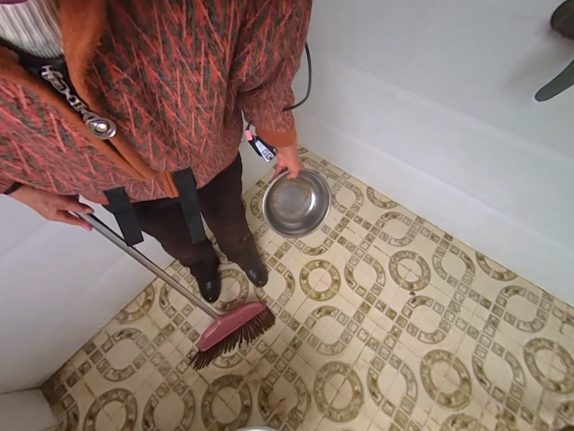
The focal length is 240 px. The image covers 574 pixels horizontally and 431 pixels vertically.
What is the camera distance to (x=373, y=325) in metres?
1.03

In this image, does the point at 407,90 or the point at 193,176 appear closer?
the point at 193,176

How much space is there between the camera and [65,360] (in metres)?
0.95

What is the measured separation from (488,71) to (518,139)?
0.721ft

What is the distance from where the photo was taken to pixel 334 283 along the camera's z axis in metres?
1.11

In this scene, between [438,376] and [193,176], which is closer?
[193,176]

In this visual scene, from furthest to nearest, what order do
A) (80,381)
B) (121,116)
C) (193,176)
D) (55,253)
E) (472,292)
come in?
(472,292) → (80,381) → (55,253) → (193,176) → (121,116)

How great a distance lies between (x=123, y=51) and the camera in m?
0.17

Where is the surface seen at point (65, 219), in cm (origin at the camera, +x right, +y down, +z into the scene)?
(-44.1, 0.8, 48.8)

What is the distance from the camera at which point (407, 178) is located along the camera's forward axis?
113.4 cm

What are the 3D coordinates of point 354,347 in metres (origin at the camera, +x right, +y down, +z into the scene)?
(0.274, 0.535, 0.994)

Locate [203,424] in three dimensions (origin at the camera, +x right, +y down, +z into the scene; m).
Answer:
(-0.297, 0.741, 0.868)

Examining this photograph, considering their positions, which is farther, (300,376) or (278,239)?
(278,239)

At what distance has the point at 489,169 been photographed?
0.91 meters

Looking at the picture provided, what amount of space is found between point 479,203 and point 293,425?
3.832 ft

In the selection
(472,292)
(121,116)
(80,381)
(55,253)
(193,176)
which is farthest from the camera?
(472,292)

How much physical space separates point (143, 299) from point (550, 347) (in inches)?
66.89

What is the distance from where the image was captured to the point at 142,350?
0.97 metres

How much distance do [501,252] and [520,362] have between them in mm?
459

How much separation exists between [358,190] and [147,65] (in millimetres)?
1255

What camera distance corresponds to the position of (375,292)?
109.0 centimetres

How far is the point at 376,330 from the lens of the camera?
3.346 ft

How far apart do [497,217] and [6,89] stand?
1.42 m
